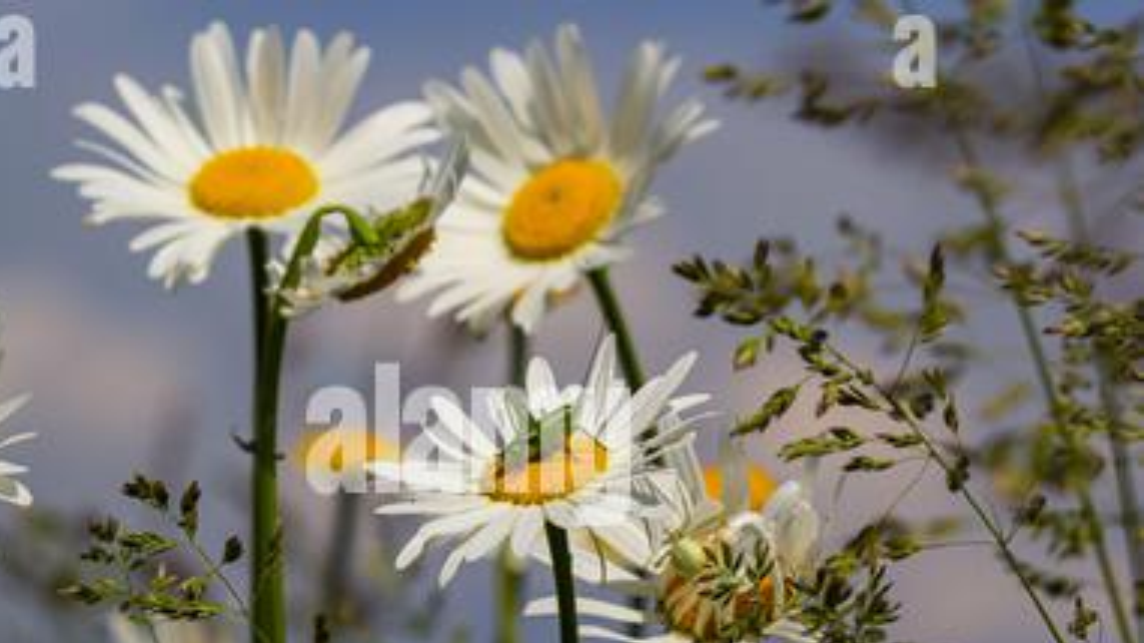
sensor-to-yellow disc floret @ x=253, y=184 distance: 42.6 cm
real length of the yellow disc floret @ x=253, y=184: 1.6 cm
